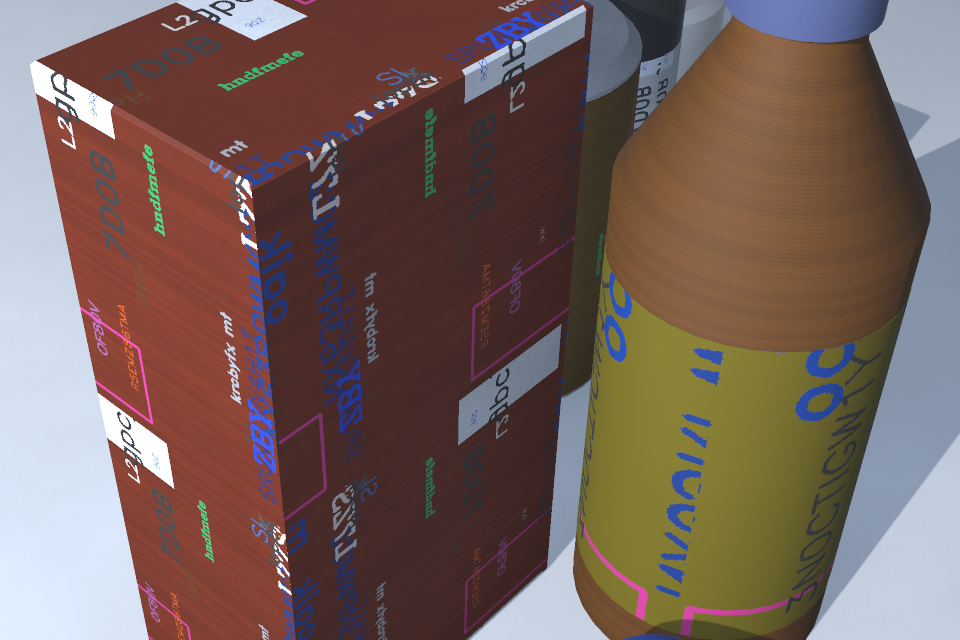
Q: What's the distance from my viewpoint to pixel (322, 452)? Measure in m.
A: 0.254
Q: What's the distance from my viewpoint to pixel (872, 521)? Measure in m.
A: 0.377
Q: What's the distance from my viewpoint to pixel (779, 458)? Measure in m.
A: 0.288
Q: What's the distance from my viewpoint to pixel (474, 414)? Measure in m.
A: 0.293
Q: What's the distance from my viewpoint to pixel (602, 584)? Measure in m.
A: 0.336
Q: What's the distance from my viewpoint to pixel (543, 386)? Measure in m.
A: 0.312
